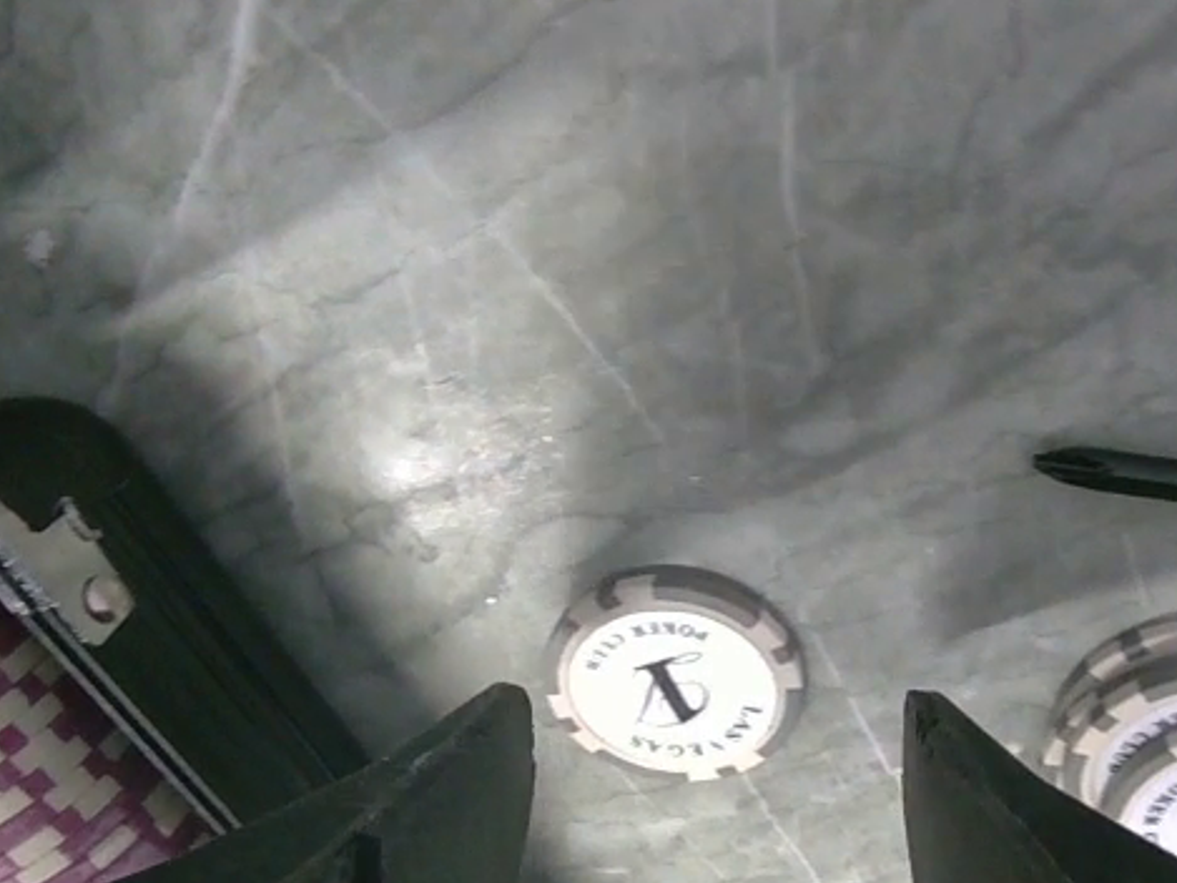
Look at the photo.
To pick up the white chip at [676, 660], how wide is it across? Use centimeters. Round it. 4
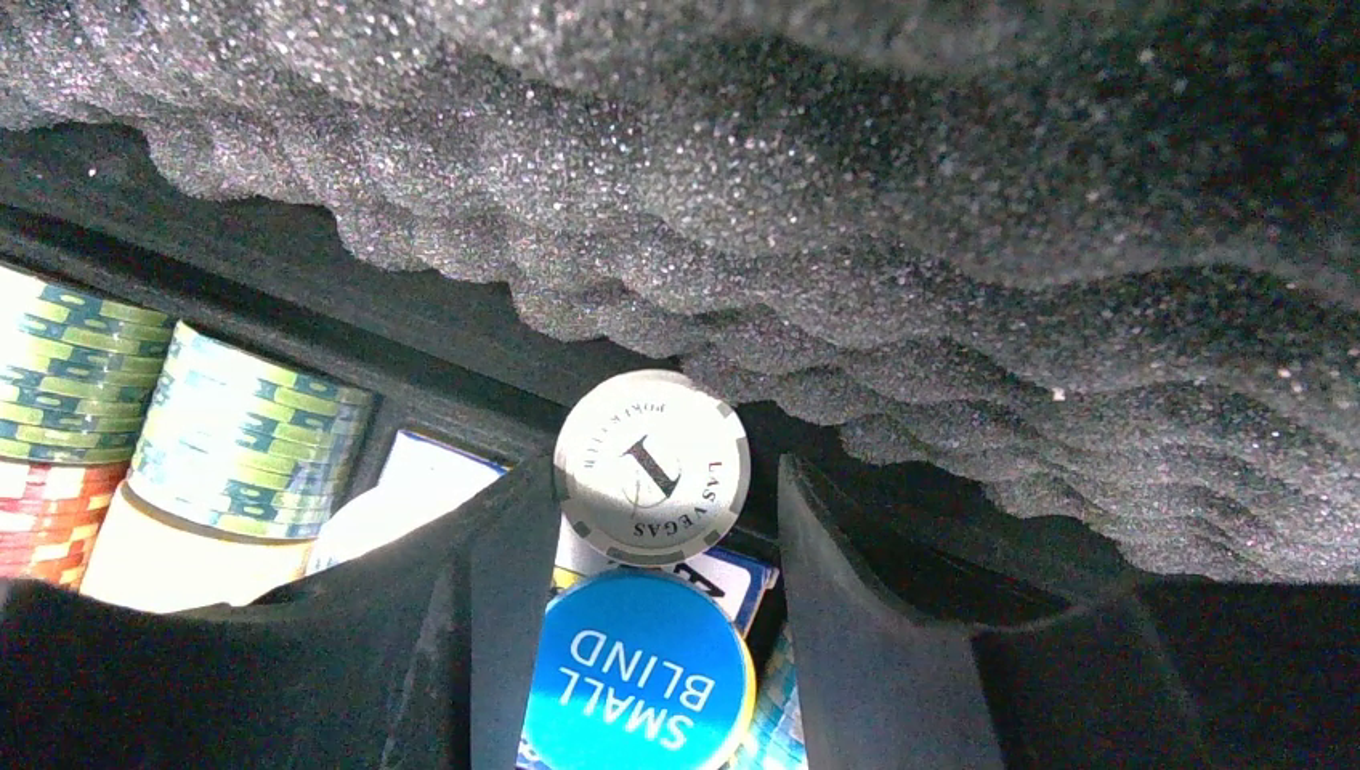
To pick up the white poker chip at [653, 449], how wide is it across? Use centimeters. Round it. 4
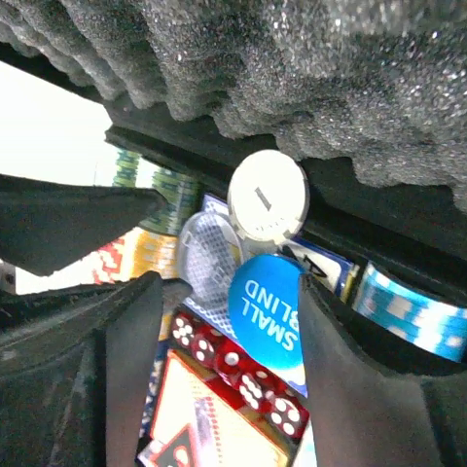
To pick up the red dice at [288, 415], how wide is it across? Use centimeters. Round it. 2
